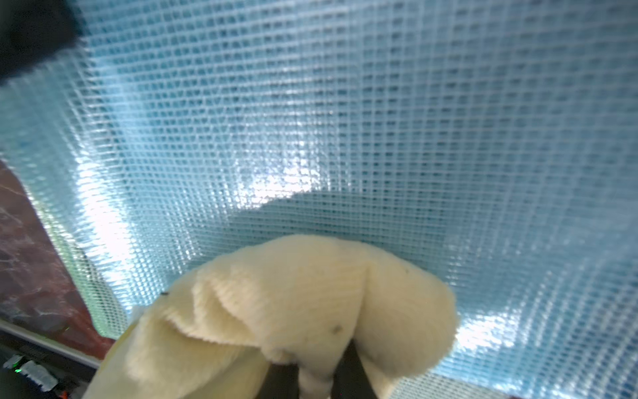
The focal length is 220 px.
Prompt: the depth at the surface at (167, 89)?
Response: roughly 2.9in

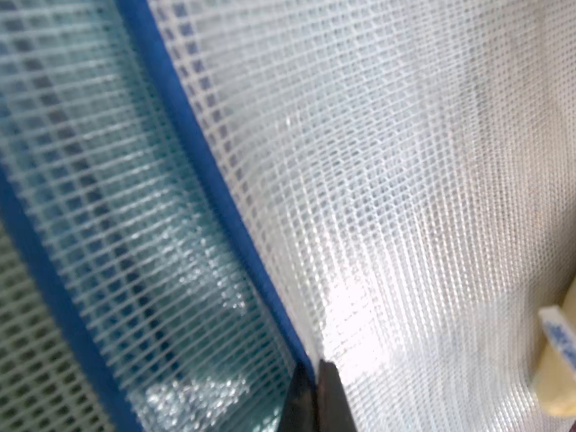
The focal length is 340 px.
Prompt: the depth at the surface at (235, 308)?
Response: roughly 3.5in

